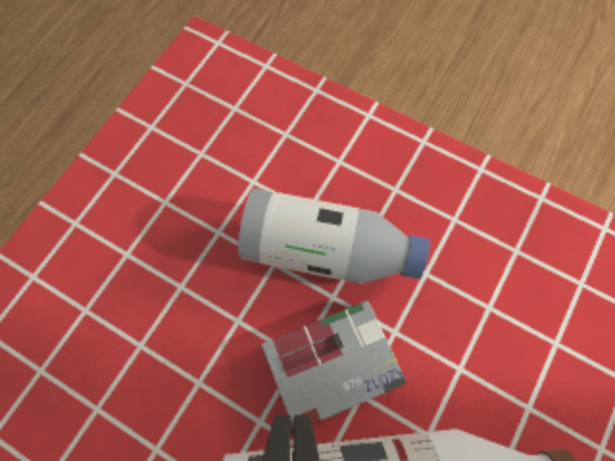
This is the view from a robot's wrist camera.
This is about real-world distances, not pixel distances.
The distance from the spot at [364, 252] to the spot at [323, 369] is 8.4 cm.
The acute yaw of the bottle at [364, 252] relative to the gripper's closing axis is 11°.
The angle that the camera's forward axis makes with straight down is 22°.
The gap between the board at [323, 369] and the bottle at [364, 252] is 1.2 cm.
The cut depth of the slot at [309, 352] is 0.7 cm.
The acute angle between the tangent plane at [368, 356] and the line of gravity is 90°.
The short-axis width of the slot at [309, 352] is 1.1 cm.
